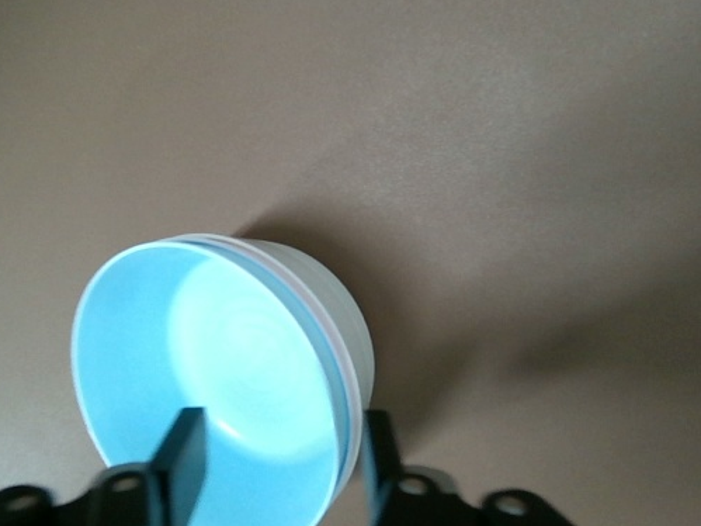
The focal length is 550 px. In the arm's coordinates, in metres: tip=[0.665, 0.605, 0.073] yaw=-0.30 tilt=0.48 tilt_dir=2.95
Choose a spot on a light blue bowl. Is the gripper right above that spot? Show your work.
Light blue bowl: at (186, 322)
Spot straight below the gripper: (362, 369)
Gap right in the picture: about -0.088 m
Gap up in the picture: about 0.007 m
Picture right, in the arm's axes = (cos(yaw), sin(yaw)) = (cos(-0.30), sin(-0.30)) = (0.955, -0.296)
Picture up, in the arm's axes = (-sin(yaw), cos(yaw)) = (0.296, 0.955)
Move = gap right * picture right + gap up * picture up = -0.088 * (0.955, -0.296) + 0.007 * (0.296, 0.955) = (-0.082, 0.033) m
Goal = tip + move = (0.665, 0.605) + (-0.082, 0.033) = (0.583, 0.638) m
Distance to move = sqrt((-0.082)^2 + 0.033^2) = 0.088 m
Lined up (within 0.02 m)? 0.088 >= 0.02, so no
